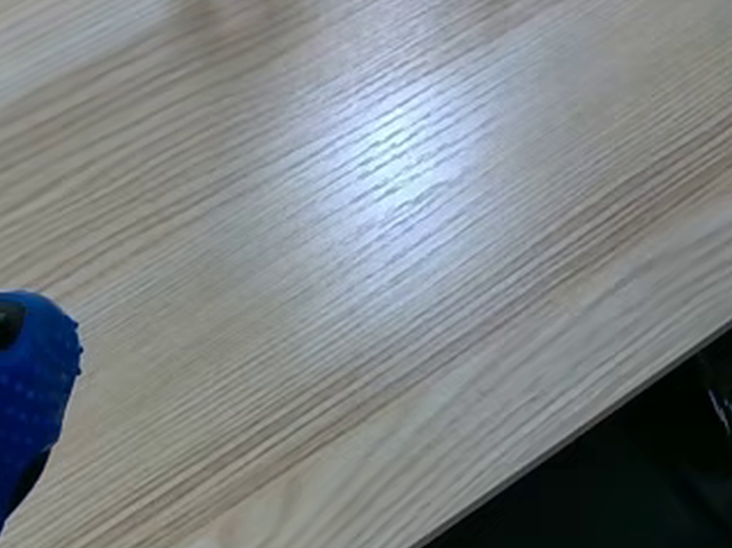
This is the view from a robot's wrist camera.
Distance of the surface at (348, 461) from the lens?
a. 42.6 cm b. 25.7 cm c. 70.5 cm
b.
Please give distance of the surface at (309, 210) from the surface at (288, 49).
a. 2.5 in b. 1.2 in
a.
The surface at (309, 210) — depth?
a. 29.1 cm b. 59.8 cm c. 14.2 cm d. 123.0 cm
a.
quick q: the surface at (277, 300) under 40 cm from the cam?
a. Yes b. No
a.
